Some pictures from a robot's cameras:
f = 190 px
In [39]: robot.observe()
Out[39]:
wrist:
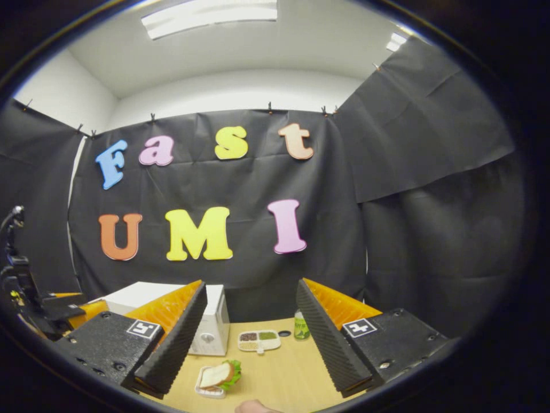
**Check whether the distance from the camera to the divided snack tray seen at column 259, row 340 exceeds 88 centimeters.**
No.

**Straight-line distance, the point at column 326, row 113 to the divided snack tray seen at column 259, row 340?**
157.8 centimeters.

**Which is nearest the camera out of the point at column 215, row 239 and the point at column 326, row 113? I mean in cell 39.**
The point at column 215, row 239.

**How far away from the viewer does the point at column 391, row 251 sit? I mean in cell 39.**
74.8 centimeters.

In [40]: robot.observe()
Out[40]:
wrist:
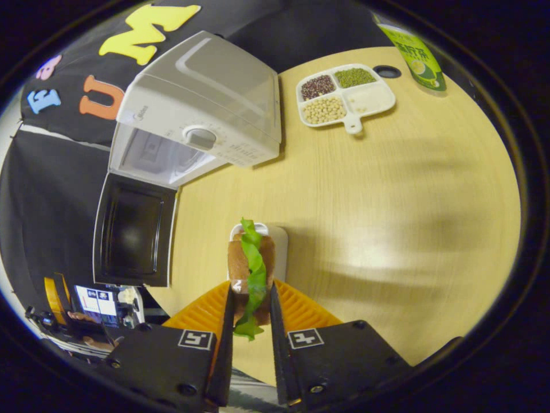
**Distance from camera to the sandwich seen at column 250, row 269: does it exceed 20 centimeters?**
No.

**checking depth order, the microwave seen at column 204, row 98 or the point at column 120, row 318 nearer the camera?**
The microwave seen at column 204, row 98.

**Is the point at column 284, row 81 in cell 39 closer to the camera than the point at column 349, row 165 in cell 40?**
No.

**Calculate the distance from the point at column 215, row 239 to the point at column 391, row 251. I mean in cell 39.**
90.3 centimeters.

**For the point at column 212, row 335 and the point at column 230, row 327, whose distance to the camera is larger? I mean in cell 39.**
The point at column 230, row 327.

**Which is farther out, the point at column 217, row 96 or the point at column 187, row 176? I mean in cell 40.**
The point at column 187, row 176.

